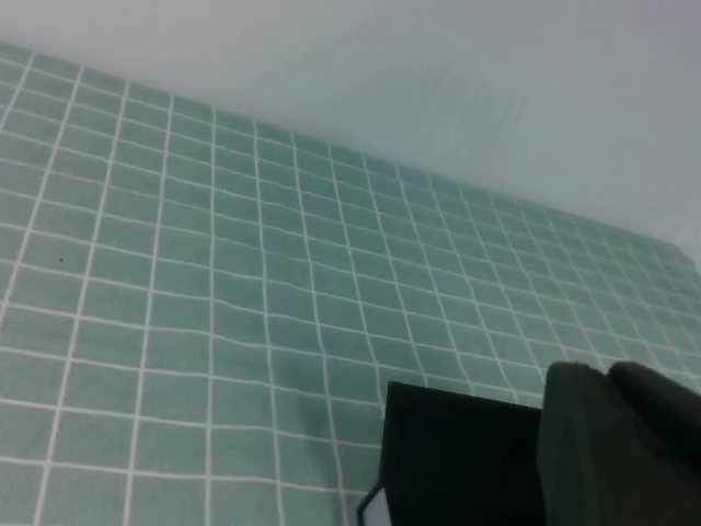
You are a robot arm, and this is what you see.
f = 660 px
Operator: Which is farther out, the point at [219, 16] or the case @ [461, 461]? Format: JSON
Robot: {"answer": "point at [219, 16]"}
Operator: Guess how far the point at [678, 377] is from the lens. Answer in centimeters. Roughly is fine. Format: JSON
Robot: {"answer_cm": 76}
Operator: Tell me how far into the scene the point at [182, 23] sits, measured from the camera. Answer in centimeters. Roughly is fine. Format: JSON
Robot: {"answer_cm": 70}
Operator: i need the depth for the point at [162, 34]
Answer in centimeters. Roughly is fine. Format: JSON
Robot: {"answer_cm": 71}
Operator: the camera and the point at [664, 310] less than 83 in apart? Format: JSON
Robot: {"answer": true}
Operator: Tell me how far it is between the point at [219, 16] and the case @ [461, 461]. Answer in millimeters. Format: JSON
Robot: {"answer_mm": 516}
